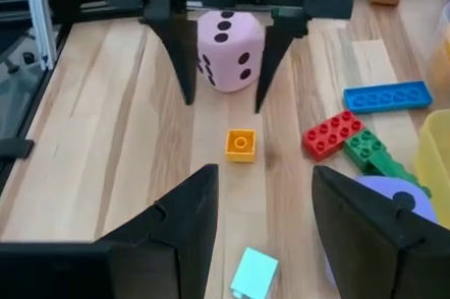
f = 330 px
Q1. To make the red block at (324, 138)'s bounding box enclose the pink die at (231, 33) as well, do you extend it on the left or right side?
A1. left

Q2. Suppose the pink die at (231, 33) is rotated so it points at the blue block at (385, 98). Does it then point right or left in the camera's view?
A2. right

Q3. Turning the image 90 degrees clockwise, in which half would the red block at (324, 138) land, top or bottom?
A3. bottom

